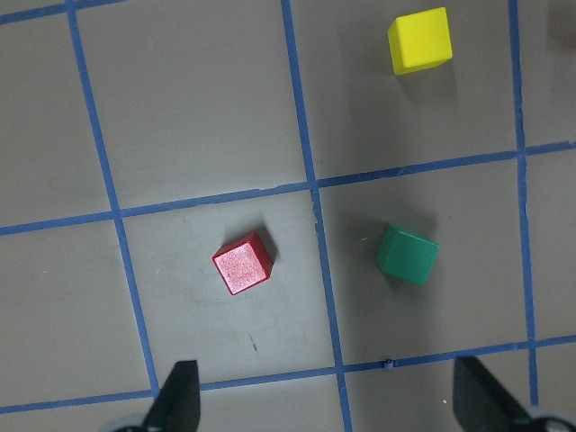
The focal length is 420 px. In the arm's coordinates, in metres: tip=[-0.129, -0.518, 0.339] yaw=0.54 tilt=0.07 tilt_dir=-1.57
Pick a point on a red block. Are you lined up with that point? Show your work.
Red block: pixel (243, 261)
Spot straight below the gripper: (311, 218)
Error right in the image ~ -0.076 m
Error up in the image ~ -0.041 m
Image right, in the arm's axes = (cos(yaw), sin(yaw)) = (cos(0.54), sin(0.54)) = (0.858, 0.514)
Image up, in the arm's axes = (-sin(yaw), cos(yaw)) = (-0.514, 0.858)
Move = error right * image right + error up * image up = -0.076 * (0.858, 0.514) + (-0.041) * (-0.514, 0.858) = (-0.044, -0.074) m
Goal = tip + move = (-0.129, -0.518) + (-0.044, -0.074) = (-0.173, -0.592) m
Length of the move = sqrt((-0.044)**2 + (-0.074)**2) = 0.086 m
Lined up (within 0.02 m)? 0.086 >= 0.02, so no
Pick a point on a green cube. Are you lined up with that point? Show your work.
Green cube: pixel (407, 254)
Spot straight below the gripper: (311, 218)
Error right in the image ~ 0.105 m
Error up in the image ~ -0.034 m
Image right, in the arm's axes = (cos(yaw), sin(yaw)) = (cos(0.54), sin(0.54)) = (0.858, 0.514)
Image up, in the arm's axes = (-sin(yaw), cos(yaw)) = (-0.514, 0.858)
Move = error right * image right + error up * image up = 0.105 * (0.858, 0.514) + (-0.034) * (-0.514, 0.858) = (0.108, 0.025) m
Goal = tip + move = (-0.129, -0.518) + (0.108, 0.025) = (-0.021, -0.493) m
Length of the move = sqrt(0.108**2 + 0.025**2) = 0.111 m
Lined up (within 0.02 m)? 0.111 >= 0.02, so no
